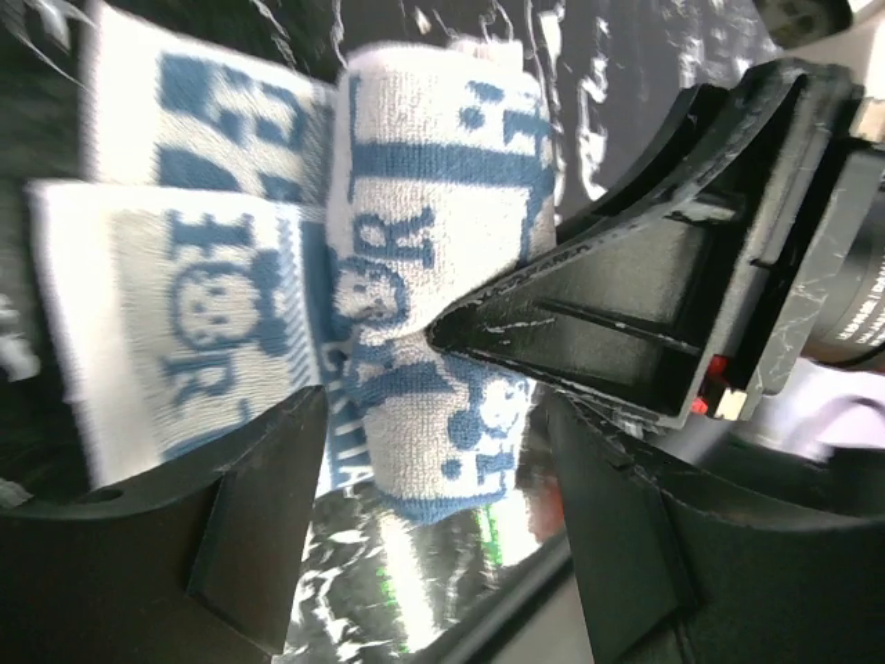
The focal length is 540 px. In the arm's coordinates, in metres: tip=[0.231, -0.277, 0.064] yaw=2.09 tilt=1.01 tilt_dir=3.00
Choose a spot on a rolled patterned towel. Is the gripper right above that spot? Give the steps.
Rolled patterned towel: pixel (429, 263)
Spot straight below the gripper: (387, 392)
Error right in the image ≈ 0.006 m
Error up in the image ≈ 0.039 m
Image right, in the arm's axes = (cos(yaw), sin(yaw)) = (cos(2.09), sin(2.09)) = (-0.496, 0.868)
Image up, in the arm's axes = (-sin(yaw), cos(yaw)) = (-0.868, -0.496)
Move = error right · image right + error up · image up = 0.006 · (-0.496, 0.868) + 0.039 · (-0.868, -0.496) = (-0.037, -0.014) m
Target = tip + move = (0.231, -0.277) + (-0.037, -0.014) = (0.194, -0.291) m
Distance to move = √((-0.037)² + (-0.014)²) = 0.040 m
Lined up (within 0.02 m)? 0.040 ≥ 0.02, so no
